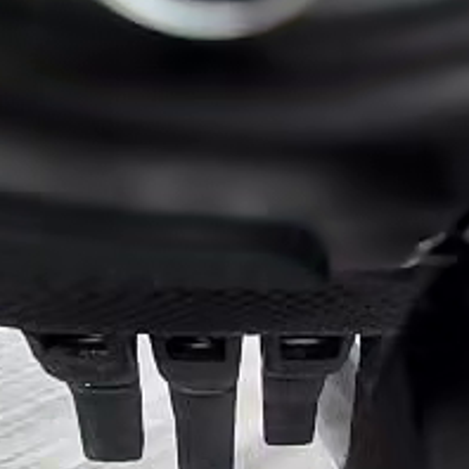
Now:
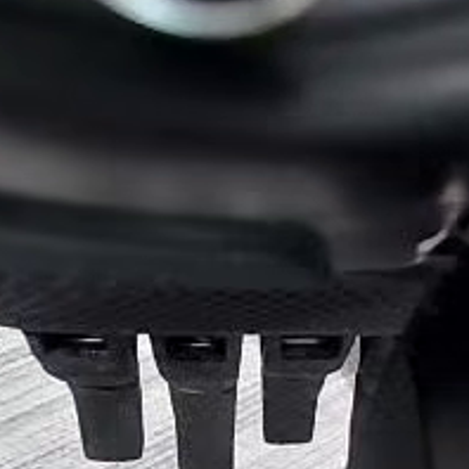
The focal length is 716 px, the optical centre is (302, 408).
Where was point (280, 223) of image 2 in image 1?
on the gripper
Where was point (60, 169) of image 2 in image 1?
on the gripper
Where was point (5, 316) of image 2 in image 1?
on the gripper
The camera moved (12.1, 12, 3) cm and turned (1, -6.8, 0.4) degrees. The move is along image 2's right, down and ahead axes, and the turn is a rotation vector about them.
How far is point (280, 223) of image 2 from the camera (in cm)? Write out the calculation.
In image 1: it moves with the camera, so can't triangulate
Depth: about 6.2 cm
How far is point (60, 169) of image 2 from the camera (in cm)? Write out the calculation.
In image 1: it moves with the camera, so can't triangulate
Depth: about 5.7 cm
